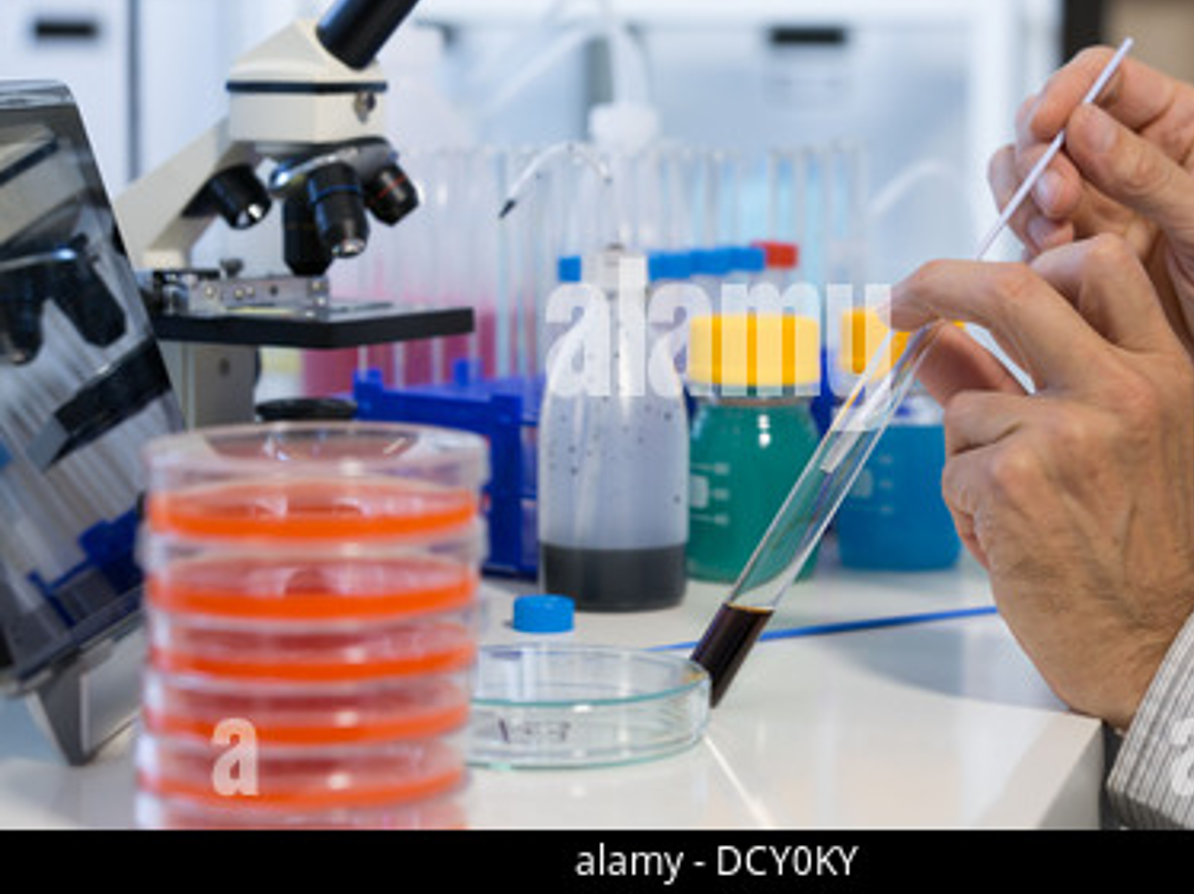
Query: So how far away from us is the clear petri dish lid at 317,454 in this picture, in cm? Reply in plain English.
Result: It's 83.7 cm away.
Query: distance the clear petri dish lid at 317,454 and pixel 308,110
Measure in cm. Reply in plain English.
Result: Close to 26.8 cm.
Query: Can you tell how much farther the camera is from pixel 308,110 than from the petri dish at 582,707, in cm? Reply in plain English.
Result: Pixel 308,110 is farther by 17.3 cm.
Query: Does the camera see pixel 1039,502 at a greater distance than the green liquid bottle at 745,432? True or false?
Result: false
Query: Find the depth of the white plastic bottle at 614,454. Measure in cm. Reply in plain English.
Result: That's 108.5 cm.
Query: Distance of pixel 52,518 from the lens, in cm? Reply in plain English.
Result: 88.9 cm from the camera.
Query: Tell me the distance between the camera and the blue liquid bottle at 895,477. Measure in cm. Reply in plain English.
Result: Depth: 118.3 cm.
